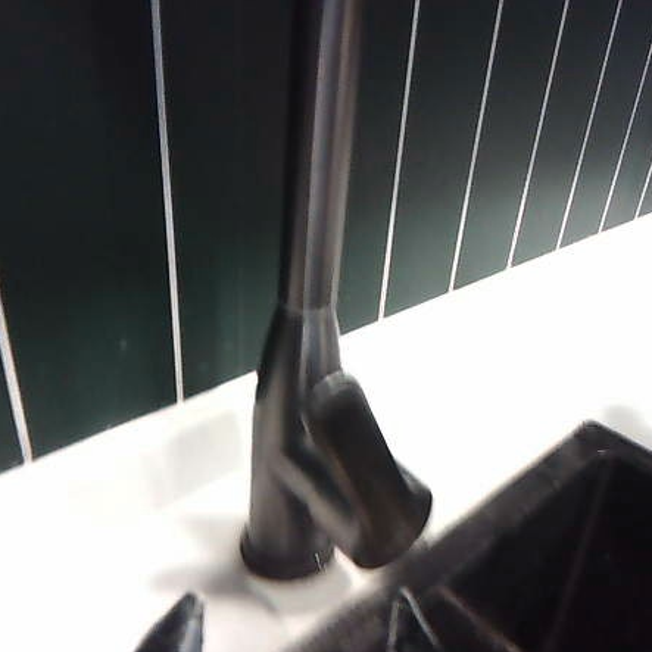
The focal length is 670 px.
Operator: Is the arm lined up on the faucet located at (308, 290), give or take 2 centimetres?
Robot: no
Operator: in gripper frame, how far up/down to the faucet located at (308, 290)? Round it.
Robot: down by 3 centimetres
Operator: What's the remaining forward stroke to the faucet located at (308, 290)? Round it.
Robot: 18 centimetres
